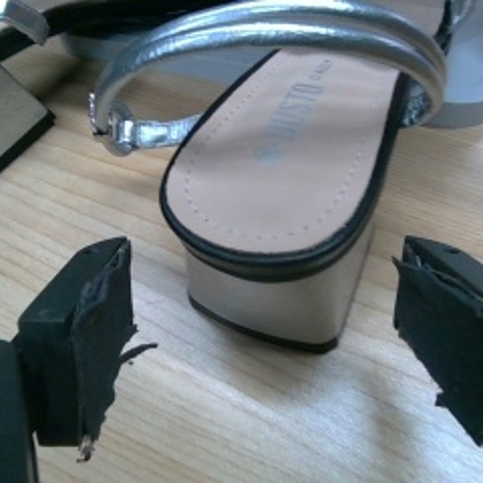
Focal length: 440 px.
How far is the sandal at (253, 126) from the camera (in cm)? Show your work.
Real size ≈ 6.9 cm
Edge pixels: (111, 64), (380, 183)
Size in pixels = √((380 − 111)² + (183 − 64)²) = 294 px
Distance from the camera = focal length × real size / size in pixels = 440 × 6.9 / 294 = 10.3 cm
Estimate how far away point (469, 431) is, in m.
0.07
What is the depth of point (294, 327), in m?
0.12
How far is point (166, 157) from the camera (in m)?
0.19
